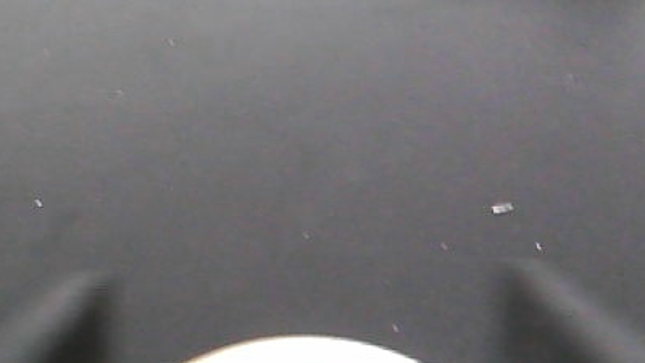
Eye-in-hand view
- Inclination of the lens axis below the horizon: 40°
